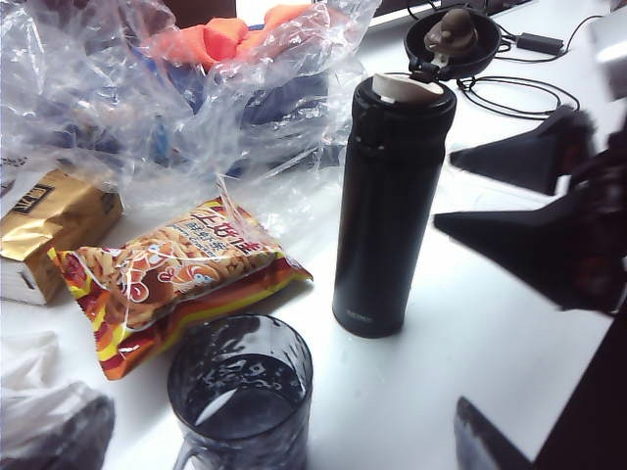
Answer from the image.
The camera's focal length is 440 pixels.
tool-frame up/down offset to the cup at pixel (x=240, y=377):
down: 14.2 cm
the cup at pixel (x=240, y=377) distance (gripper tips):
20.8 cm
